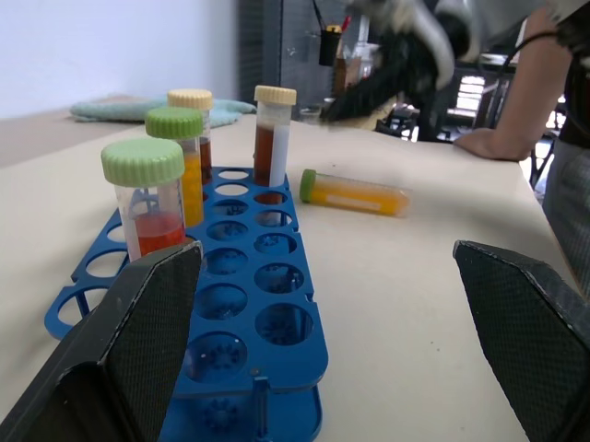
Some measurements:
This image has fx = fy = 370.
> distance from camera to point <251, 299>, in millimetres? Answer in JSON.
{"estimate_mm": 183}
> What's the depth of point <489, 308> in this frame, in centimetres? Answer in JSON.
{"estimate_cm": 8.4}
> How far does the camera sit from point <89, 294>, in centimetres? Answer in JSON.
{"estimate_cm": 23.1}
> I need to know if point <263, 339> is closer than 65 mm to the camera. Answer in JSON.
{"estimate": false}
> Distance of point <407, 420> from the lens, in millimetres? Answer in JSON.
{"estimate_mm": 175}
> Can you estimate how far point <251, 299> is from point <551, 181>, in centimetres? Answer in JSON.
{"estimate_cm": 68.2}
